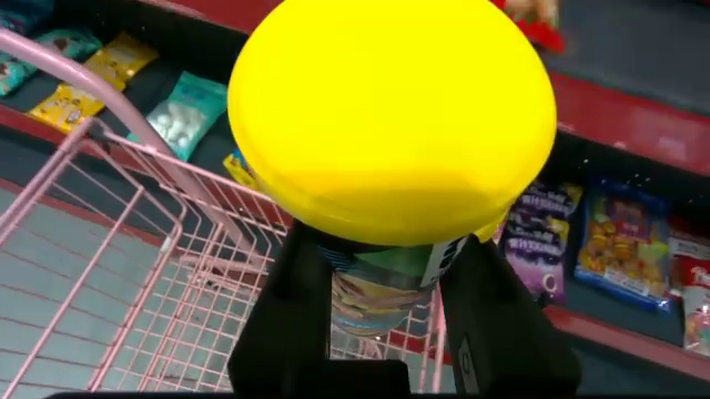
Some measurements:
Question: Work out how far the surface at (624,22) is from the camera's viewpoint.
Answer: That's 0.330 m.

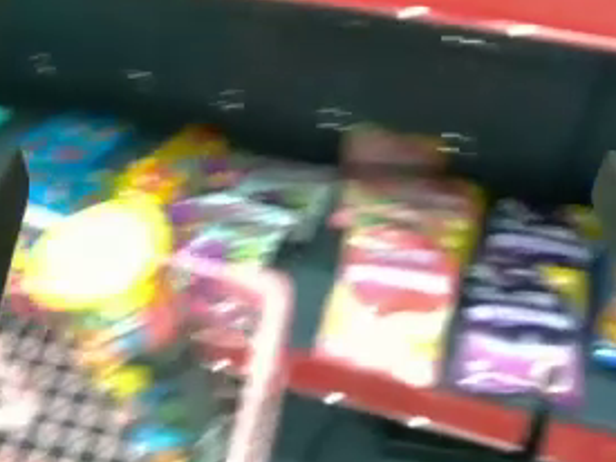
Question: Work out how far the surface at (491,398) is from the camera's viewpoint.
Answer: That's 0.673 m.

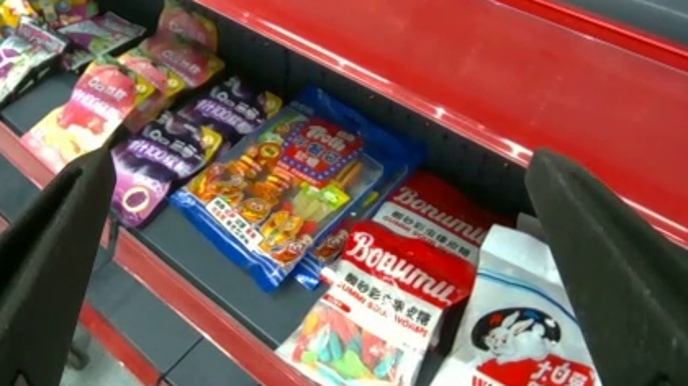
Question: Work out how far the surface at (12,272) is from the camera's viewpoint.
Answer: That's 0.086 m.

